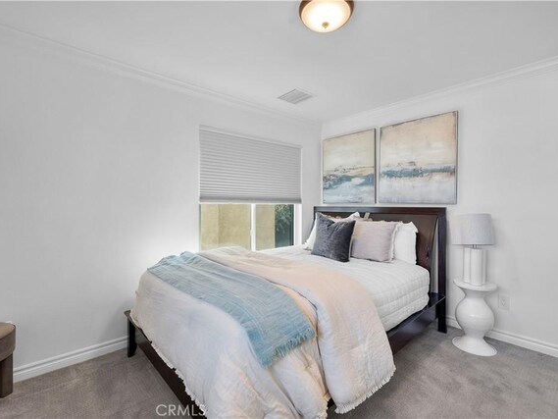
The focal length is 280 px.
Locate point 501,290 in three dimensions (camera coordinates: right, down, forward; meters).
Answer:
(2.06, 0.75, 2.57)

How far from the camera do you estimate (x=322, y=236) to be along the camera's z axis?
302cm

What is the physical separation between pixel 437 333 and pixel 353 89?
258 cm

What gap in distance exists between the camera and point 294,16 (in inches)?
71.1

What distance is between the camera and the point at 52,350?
223 cm

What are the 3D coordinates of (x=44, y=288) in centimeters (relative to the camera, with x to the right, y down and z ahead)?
(-176, 59, 219)

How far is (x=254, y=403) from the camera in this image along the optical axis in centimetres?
121

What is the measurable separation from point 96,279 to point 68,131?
1.20m

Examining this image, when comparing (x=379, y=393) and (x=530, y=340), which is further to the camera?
(x=530, y=340)

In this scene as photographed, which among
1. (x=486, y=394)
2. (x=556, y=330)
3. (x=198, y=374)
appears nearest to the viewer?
(x=198, y=374)

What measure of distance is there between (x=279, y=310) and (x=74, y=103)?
7.46ft

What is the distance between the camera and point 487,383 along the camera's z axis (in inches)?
76.5

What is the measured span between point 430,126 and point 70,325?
379 cm

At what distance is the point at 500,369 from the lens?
2110mm

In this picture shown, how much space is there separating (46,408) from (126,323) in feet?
2.61

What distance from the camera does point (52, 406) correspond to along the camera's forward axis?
1.81 m

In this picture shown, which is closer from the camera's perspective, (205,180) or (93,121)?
(93,121)

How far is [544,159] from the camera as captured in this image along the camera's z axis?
2328 mm

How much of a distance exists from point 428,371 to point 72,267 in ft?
9.35

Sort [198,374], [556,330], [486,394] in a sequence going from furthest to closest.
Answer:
[556,330]
[486,394]
[198,374]

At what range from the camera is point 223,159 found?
3.17 metres

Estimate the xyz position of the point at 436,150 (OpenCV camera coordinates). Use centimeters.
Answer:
(165, -62, 293)

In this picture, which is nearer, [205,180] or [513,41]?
[513,41]
